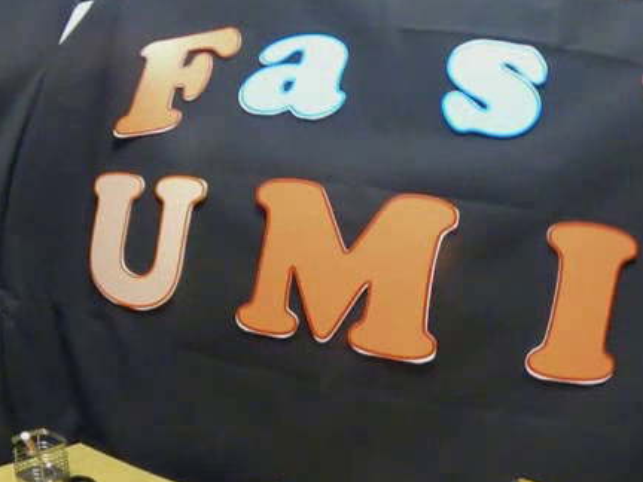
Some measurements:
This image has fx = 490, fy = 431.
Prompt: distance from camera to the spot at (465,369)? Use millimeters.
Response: About 727 mm.

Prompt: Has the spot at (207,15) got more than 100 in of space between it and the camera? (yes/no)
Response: No.

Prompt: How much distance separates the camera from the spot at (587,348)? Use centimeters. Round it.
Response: About 67 cm.

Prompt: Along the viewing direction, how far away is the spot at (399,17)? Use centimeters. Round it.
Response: About 86 cm.

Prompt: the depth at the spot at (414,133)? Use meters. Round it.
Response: About 0.82 m.

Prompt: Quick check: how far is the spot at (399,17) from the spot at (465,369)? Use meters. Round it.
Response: About 0.74 m.

